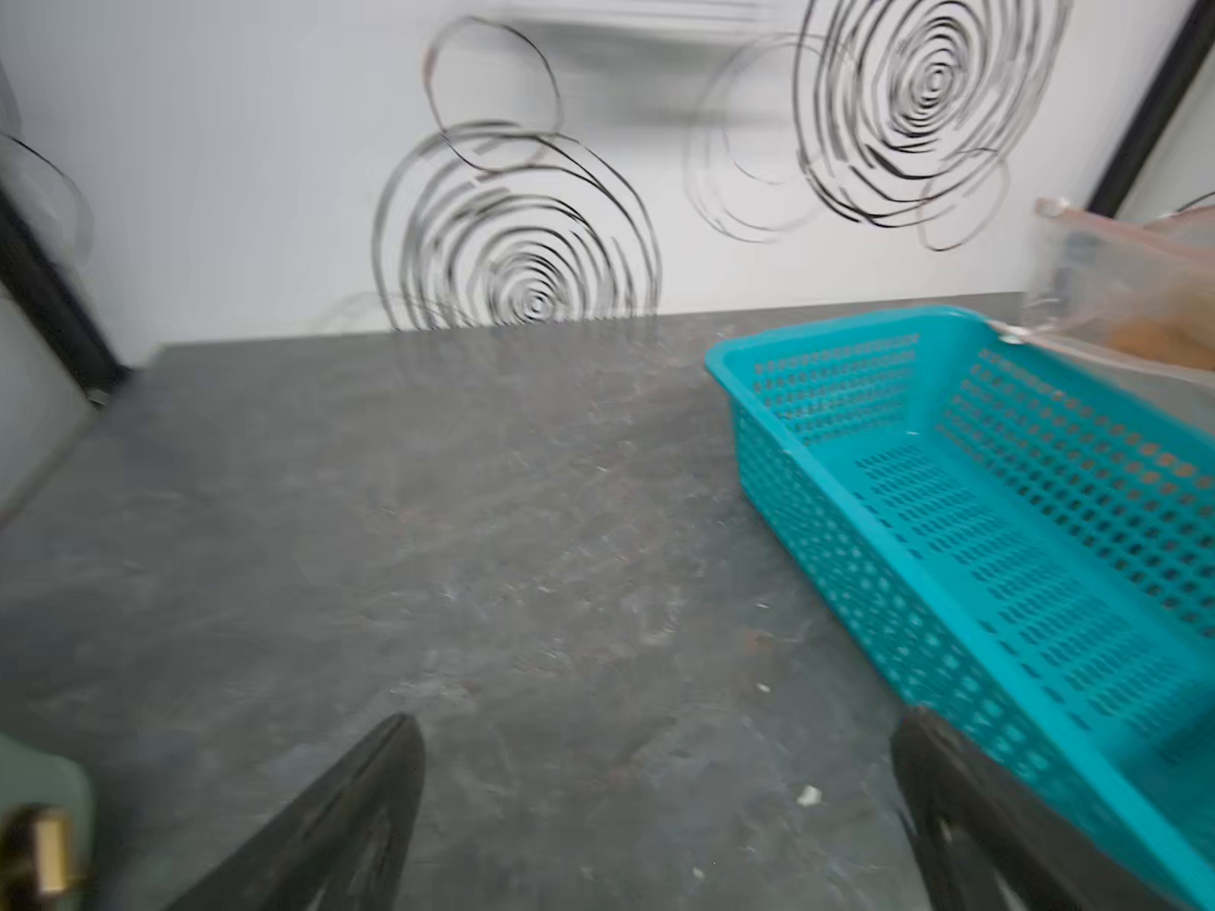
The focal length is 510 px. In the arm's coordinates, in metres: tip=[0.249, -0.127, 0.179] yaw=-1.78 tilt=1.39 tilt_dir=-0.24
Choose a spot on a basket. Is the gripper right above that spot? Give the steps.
Basket: at (1085, 583)
Going straight down, the gripper lands: below the image
Error right in the image ~ 0.325 m
Error up in the image ~ 0.189 m
Image right, in the arm's axes = (cos(yaw), sin(yaw)) = (cos(-1.78), sin(-1.78)) = (-0.208, -0.978)
Image up, in the arm's axes = (-sin(yaw), cos(yaw)) = (0.978, -0.208)
Move = error right * image right + error up * image up = 0.325 * (-0.208, -0.978) + 0.189 * (0.978, -0.208) = (0.117, -0.357) m
Target = tip + move = (0.249, -0.127) + (0.117, -0.357) = (0.366, -0.484) m
Length of the move = sqrt(0.117**2 + (-0.357)**2) = 0.376 m
Lined up (within 0.02 m)? 0.376 >= 0.02, so no
